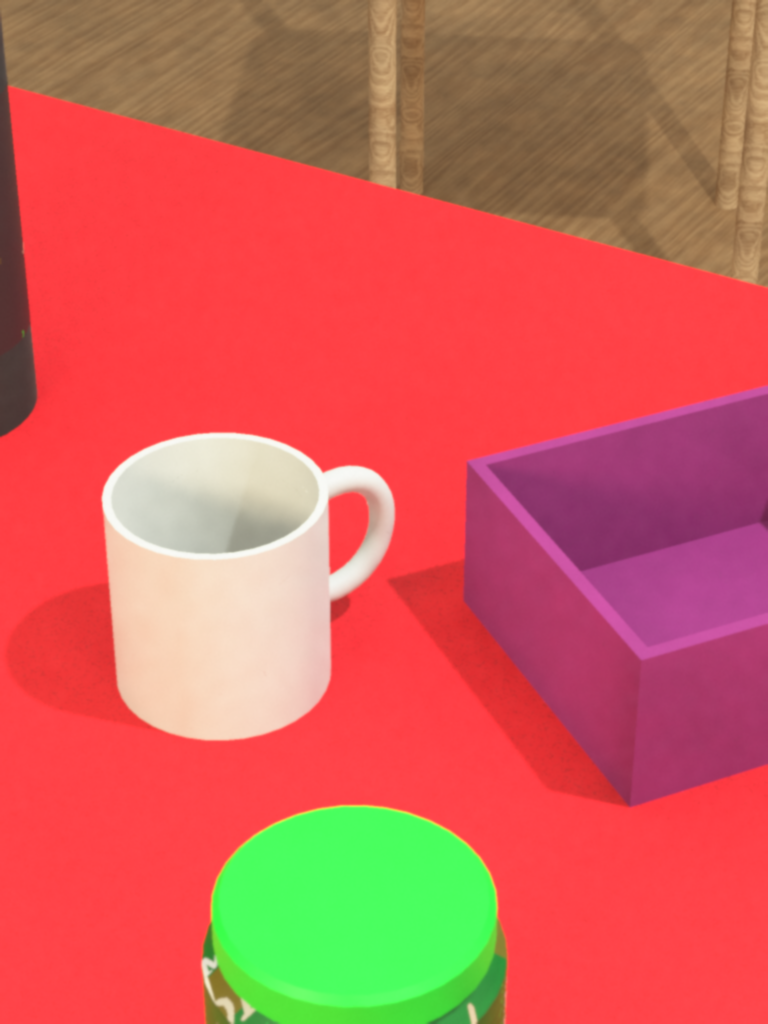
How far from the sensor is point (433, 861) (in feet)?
2.069

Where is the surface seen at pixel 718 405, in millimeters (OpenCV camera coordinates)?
(134, -43, 949)

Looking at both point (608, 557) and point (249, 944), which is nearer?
point (249, 944)

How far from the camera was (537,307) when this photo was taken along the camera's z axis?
115.0 centimetres

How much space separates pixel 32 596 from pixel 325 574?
0.469 feet

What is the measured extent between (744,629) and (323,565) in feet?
0.512

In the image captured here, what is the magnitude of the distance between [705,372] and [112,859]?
0.408 m

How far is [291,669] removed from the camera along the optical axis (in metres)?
0.877

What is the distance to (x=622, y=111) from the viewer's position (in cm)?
307.7

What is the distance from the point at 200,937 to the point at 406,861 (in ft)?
0.613

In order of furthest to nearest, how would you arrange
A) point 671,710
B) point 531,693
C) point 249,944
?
1. point 531,693
2. point 671,710
3. point 249,944

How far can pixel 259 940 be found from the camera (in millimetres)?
607

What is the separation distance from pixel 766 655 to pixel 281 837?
0.855 feet

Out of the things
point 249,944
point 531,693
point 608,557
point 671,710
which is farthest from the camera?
point 608,557

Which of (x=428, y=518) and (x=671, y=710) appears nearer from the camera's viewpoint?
(x=671, y=710)

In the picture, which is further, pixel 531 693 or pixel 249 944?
pixel 531 693

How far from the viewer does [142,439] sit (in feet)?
3.453

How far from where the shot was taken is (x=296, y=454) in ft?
2.924

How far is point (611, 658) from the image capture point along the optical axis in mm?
836

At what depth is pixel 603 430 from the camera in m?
0.934

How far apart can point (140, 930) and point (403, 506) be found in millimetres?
269

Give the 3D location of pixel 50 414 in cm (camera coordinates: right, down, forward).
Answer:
(-15.0, -4.4, 107.0)

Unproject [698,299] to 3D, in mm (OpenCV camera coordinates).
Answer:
(153, -103, 1156)
